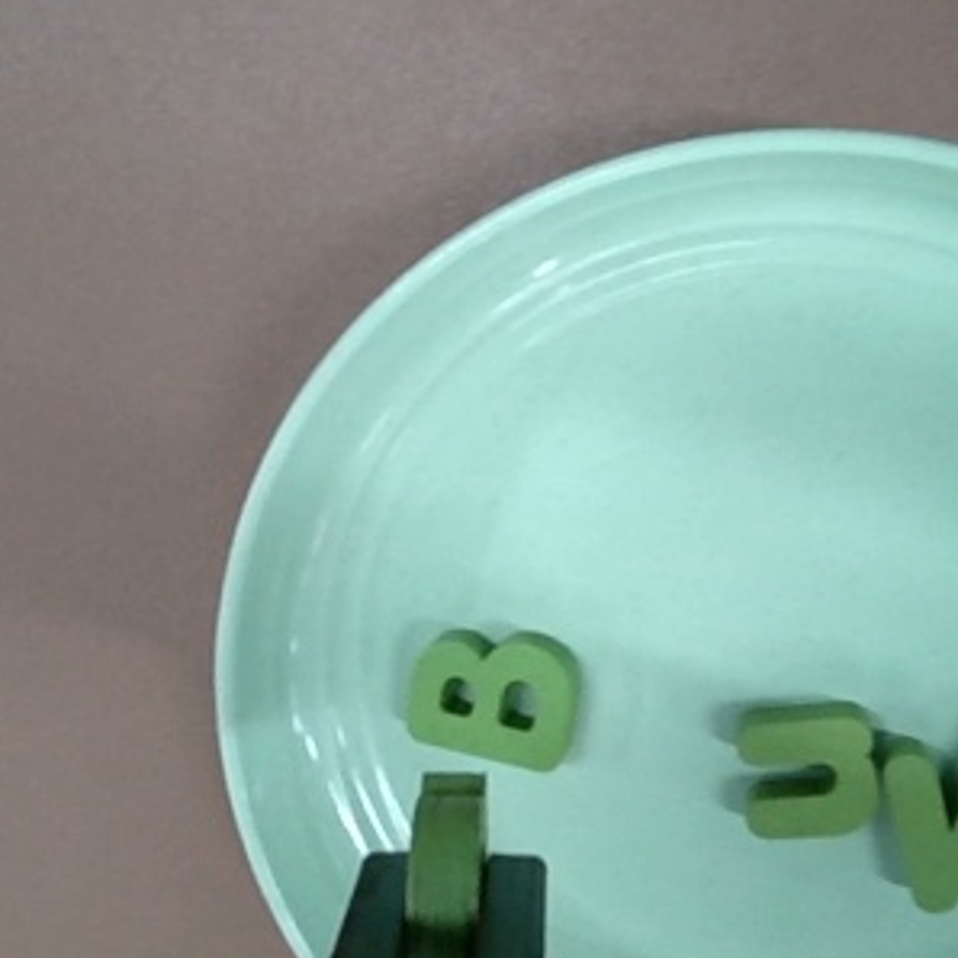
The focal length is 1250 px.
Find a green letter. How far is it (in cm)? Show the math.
Location: (487, 699)
Edge pixels: (411, 681), (576, 708)
Apparent size = √((576 - 411)² + (708 - 681)²) = 167 px
True size ≈ 3.2 cm
Depth = focal length × true size / apparent size = 1250 × 3.2 / 167 = 24.0 cm
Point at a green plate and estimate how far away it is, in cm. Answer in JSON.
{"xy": [786, 416], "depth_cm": 22.0}
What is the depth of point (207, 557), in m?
0.250
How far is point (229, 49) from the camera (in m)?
0.227
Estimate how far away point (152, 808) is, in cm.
26.4
